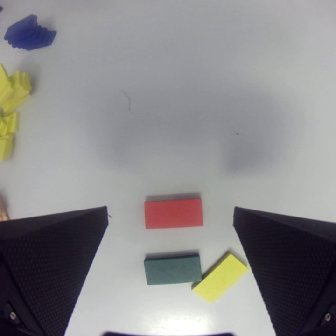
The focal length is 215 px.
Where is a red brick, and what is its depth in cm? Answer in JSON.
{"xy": [173, 212], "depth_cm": 15.1}
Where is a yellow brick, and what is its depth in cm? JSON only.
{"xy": [218, 277], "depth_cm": 13.9}
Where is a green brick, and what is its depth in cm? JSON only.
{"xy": [173, 269], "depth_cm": 14.3}
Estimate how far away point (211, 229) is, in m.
0.152
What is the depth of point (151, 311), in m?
0.142
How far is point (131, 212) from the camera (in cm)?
15.8
